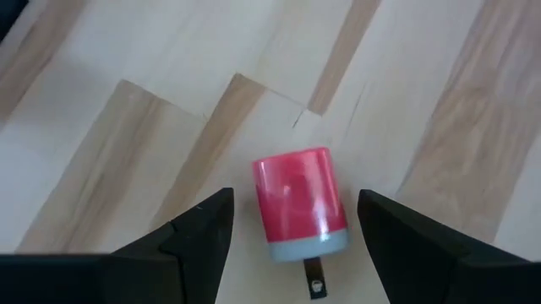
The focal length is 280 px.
Query: What width must the gripper clear to close on the pink charger at 305,224?
Result: 3.0 cm
Query: How far away does the pink charger at 305,224 sit from the point where this was shot?
Result: 10.0 cm
